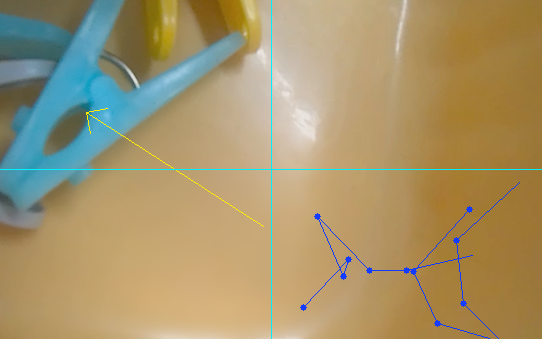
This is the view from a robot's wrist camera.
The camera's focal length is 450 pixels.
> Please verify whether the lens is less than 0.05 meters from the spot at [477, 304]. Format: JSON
{"answer": false}
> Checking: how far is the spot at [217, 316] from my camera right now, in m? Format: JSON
{"answer_m": 0.093}
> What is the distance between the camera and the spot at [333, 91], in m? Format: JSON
{"answer_m": 0.108}
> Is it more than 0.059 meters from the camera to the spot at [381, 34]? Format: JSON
{"answer": true}
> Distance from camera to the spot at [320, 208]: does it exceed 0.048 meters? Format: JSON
{"answer": true}
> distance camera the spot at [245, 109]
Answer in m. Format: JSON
{"answer_m": 0.101}
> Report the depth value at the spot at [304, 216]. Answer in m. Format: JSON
{"answer_m": 0.102}
